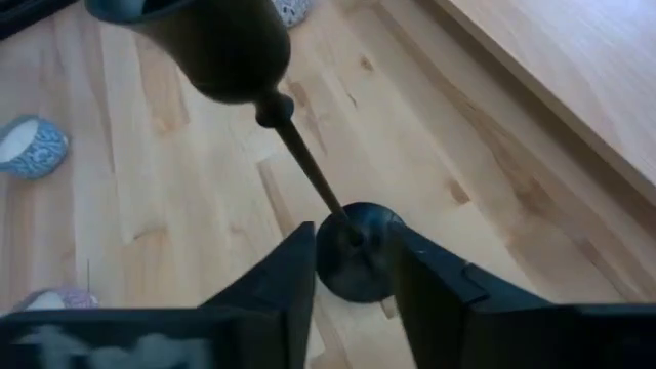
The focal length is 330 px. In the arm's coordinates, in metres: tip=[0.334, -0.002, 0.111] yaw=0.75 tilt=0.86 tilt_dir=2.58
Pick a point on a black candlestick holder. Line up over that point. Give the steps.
Black candlestick holder: at (223, 37)
Spot straight below the gripper: (397, 295)
Gap right in the picture ≈ -0.006 m
Gap up in the picture ≈ 0.013 m
Picture right, in the arm's axes = (cos(yaw), sin(yaw)) = (cos(0.75), sin(0.75)) = (0.732, 0.682)
Picture up, in the arm's axes = (-sin(yaw), cos(yaw)) = (-0.682, 0.732)
Move = gap right × picture right + gap up × picture up = -0.006 × (0.732, 0.682) + 0.013 × (-0.682, 0.732) = (-0.013, 0.005) m
Goal = tip + move = (0.334, -0.002) + (-0.013, 0.005) = (0.321, 0.003) m
Distance to move = √((-0.013)² + 0.005²) = 0.014 m
Lined up to begin with (within 0.02 m)? 0.014 < 0.02, so yes
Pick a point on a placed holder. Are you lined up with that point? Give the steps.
Placed holder: at (33, 139)
Spot straight below the gripper: (397, 295)
Gap right in the picture ≈ -0.326 m
Gap up in the picture ≈ 0.146 m
Picture right, in the arm's axes = (cos(yaw), sin(yaw)) = (cos(0.75), sin(0.75)) = (0.732, 0.682)
Picture up, in the arm's axes = (-sin(yaw), cos(yaw)) = (-0.682, 0.732)
Move = gap right × picture right + gap up × picture up = -0.326 × (0.732, 0.682) + 0.146 × (-0.682, 0.732) = (-0.338, -0.115) m
Goal = tip + move = (0.334, -0.002) + (-0.338, -0.115) = (-0.004, -0.117) m
Distance to move = √((-0.338)² + (-0.115)²) = 0.357 m
Lined up (within 0.02 m)? 0.357 ≥ 0.02, so no
